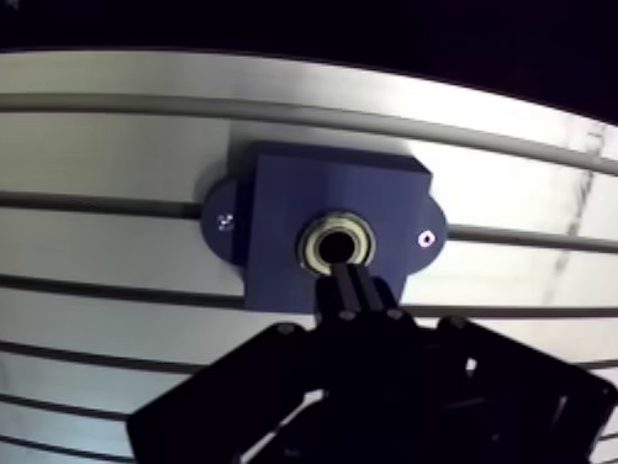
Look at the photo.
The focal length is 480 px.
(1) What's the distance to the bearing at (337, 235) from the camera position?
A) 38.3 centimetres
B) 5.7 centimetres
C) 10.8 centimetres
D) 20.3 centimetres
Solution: D
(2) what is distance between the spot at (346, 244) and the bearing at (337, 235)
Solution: 0.6 centimetres
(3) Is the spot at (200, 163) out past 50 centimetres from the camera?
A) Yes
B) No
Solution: B
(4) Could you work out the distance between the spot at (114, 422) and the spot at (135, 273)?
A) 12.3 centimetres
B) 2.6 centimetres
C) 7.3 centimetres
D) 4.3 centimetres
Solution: A
